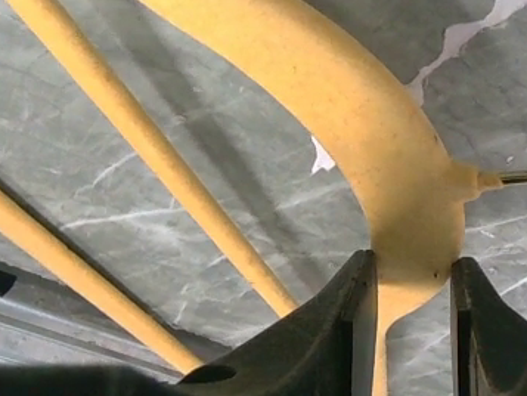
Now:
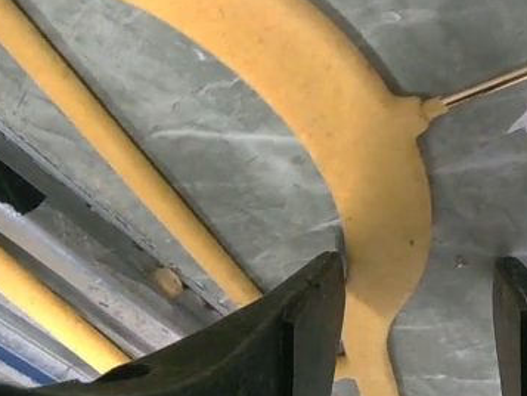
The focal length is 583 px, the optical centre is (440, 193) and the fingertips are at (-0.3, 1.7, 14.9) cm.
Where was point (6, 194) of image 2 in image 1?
out of view
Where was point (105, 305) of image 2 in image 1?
[93, 341]
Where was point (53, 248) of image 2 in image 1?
[33, 313]
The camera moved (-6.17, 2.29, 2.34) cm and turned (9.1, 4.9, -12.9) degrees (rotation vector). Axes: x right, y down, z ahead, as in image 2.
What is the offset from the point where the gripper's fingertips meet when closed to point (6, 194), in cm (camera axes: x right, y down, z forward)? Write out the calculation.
In image 1: out of view, so can't triangulate
Estimated depth ≈ 15.3 cm
Right of the camera ≈ -11.6 cm
Down from the camera ≈ 0.0 cm
Offset = (right, down, depth) - fingertips = (-11.6, 0.0, 15.3) - (-0.3, 1.7, 14.9) = (-11.3, -1.7, 0.4) cm
Between the fingers? no
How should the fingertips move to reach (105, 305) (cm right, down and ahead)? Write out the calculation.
In image 1: (93, 341)
Lens distortion: small
With the camera's turn undone = (93, 341) rotated by (-9.1, -4.9, 12.9) degrees = (-35, 358)
Disparity in x = -35 - 105 = -140 px
Pixels from centre = -35 - 440 = -475 px
Depth = (focal length × move right - pixels from centre × move ahead) / disparity = (583 × (-6.17) - (-475) × 2.34) / (-140) = (-3597.11 - (-1111.5)) / (-140) = -2485.61 / (-140) = 17.8 cm
Right of the camera ≈ -10.4 cm
Down from the camera ≈ 3.4 cm
Offset = (right, down, depth) - fingertips = (-10.4, 3.4, 17.8) - (-0.3, 1.7, 14.9) = (-10.1, 1.7, 2.9) cm
Between the fingers? no
